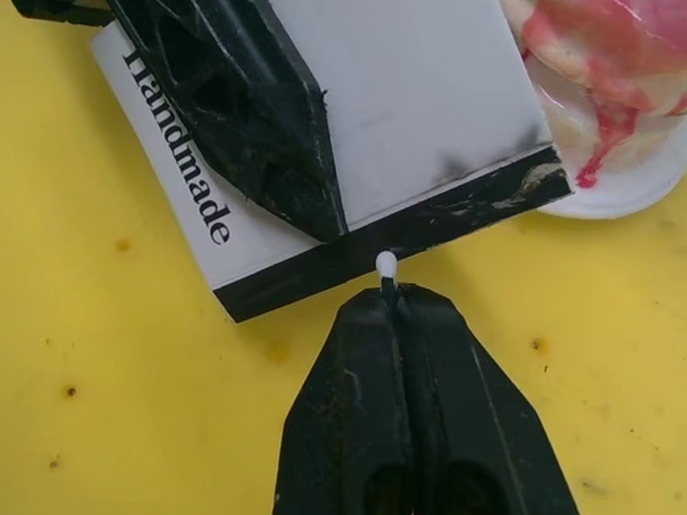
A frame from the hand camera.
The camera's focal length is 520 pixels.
Out of the surface at (x=139, y=50) and the surface at (x=534, y=436), which one is the farther away? the surface at (x=139, y=50)
depth of the matchbox at (x=360, y=107) about 9.9 centimeters
i need the depth for the match at (x=385, y=266) about 10.6 centimeters
